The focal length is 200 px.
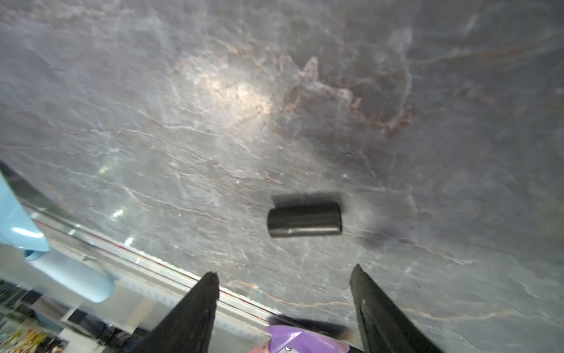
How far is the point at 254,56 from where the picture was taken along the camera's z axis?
0.211 feet

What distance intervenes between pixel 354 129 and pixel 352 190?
0.03 meters

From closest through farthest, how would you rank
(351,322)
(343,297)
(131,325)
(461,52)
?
(461,52) → (343,297) → (351,322) → (131,325)

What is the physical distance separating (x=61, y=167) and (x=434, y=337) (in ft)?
0.94

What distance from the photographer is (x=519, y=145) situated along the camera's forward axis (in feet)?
0.20

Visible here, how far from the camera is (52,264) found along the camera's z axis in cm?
19.8

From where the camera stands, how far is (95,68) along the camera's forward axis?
0.270ft

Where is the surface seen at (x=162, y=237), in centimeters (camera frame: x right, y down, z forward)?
(-9.9, 5.1, 15.8)

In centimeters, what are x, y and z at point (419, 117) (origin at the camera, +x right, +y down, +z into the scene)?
(4.3, -1.6, 6.3)

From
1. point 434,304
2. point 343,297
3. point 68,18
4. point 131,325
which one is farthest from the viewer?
point 131,325

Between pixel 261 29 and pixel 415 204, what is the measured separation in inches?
3.31

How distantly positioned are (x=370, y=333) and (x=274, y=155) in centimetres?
7.8

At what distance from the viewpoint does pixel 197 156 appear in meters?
0.10

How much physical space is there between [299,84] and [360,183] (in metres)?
0.04

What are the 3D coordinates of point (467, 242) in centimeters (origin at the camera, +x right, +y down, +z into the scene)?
(8.0, 3.0, 8.7)

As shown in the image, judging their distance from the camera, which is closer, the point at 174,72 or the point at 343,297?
the point at 174,72

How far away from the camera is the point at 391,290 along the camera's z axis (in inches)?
4.81

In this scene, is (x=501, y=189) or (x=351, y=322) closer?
(x=501, y=189)

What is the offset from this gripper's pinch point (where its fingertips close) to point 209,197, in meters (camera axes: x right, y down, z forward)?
(-0.042, -0.036, 0.019)

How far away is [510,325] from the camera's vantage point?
11.4 centimetres

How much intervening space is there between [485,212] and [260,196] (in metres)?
0.09

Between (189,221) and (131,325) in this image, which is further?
(131,325)

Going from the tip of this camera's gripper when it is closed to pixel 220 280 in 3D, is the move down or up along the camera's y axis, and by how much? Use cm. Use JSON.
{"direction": "down", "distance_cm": 4.4}

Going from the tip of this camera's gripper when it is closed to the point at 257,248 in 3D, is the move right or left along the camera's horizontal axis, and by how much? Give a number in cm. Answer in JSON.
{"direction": "left", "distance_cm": 1.8}

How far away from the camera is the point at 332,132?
7.3cm

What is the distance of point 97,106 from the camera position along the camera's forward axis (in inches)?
3.70

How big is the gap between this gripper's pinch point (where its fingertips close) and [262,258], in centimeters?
4.7
